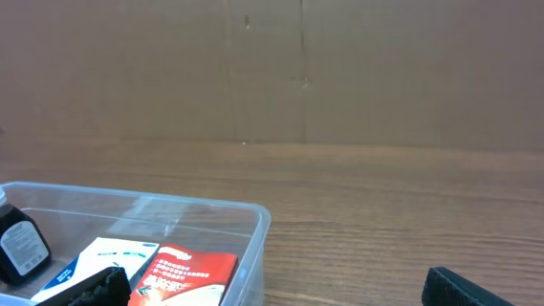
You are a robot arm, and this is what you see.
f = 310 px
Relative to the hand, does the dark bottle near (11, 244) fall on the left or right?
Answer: Left
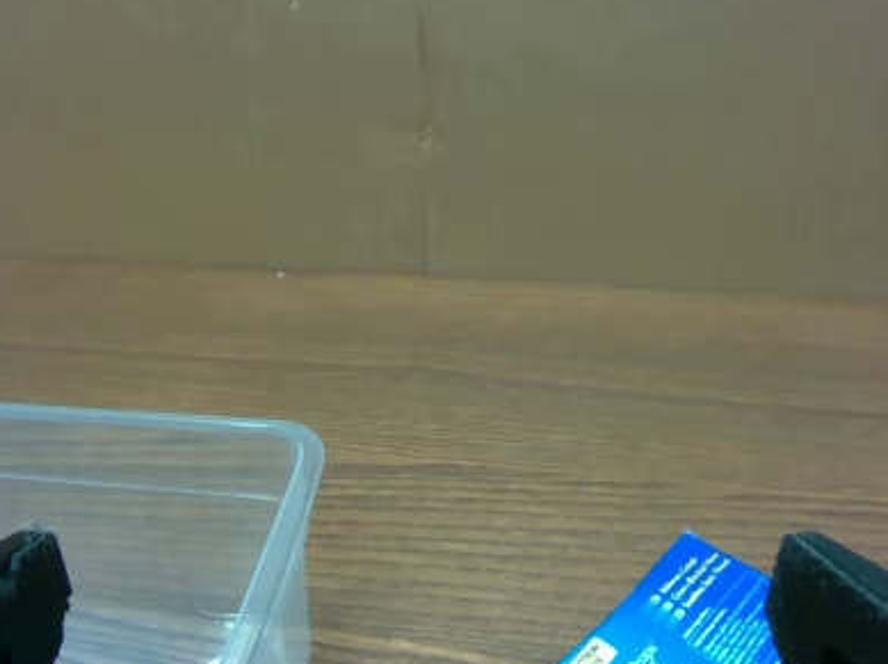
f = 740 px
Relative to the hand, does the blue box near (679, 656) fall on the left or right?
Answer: Right
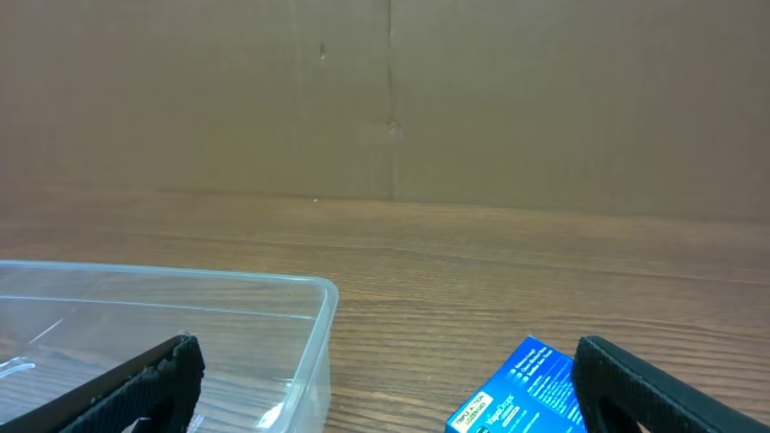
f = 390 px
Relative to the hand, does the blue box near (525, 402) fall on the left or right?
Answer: Right
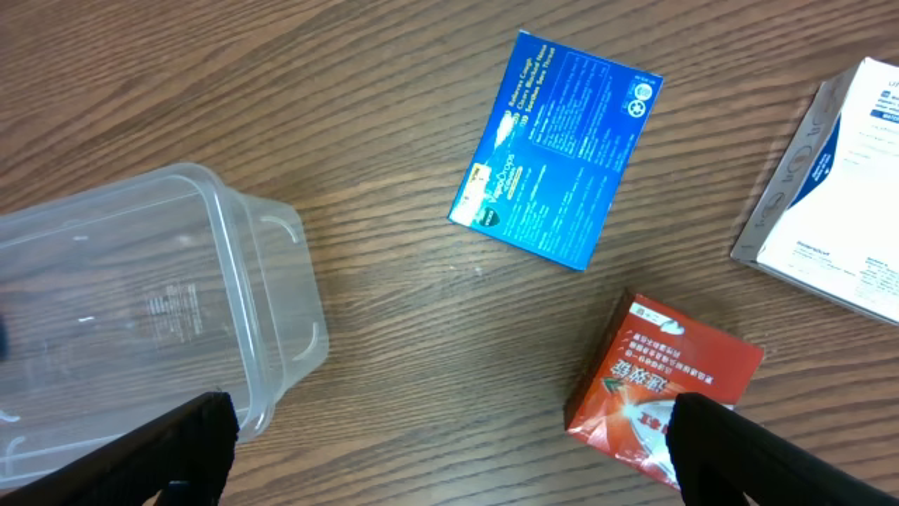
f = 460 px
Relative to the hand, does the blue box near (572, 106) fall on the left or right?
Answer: Right
